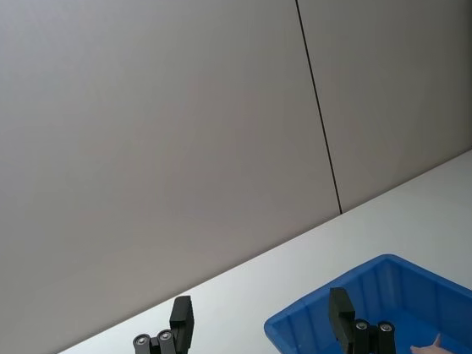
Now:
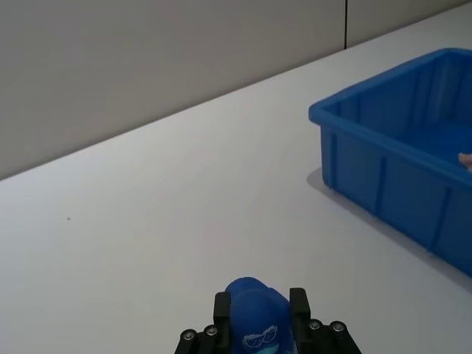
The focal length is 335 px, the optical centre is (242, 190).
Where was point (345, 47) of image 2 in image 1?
[340, 212]
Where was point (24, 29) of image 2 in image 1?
[84, 249]
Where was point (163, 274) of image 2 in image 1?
out of view
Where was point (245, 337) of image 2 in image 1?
out of view
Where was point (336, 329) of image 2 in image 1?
on the gripper
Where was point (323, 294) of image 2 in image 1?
out of view
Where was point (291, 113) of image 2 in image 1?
[281, 293]
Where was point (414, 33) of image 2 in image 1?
[401, 195]
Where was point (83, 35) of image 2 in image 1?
[123, 245]
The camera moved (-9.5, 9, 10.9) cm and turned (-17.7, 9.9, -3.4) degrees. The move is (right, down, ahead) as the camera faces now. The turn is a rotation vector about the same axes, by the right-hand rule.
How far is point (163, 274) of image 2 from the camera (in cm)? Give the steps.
In image 1: out of view, so can't triangulate
Depth by eye ≈ 23.9 cm
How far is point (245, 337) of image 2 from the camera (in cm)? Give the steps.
In image 1: out of view, so can't triangulate
Depth by eye ≈ 15.5 cm
